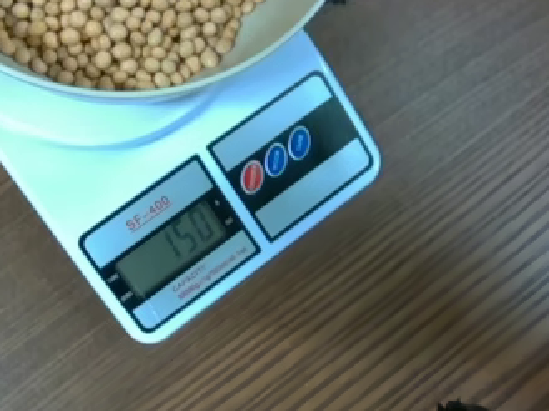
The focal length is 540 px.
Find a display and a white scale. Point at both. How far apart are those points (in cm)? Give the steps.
Display: at (193, 232), depth ≈ 25.3 cm
White scale: at (178, 185), depth ≈ 24.8 cm
Difference across the image ≈ 2.2 cm
Depth difference = 25.3 - 24.8 = 0.5 cm
Straight-line distance = sqrt(difference across the image^2 + depth difference^2) = sqrt(2.2^2 + 0.5^2) = 2.3 cm
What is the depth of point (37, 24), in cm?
20.7
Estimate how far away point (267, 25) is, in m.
0.21
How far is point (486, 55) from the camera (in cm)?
29.6
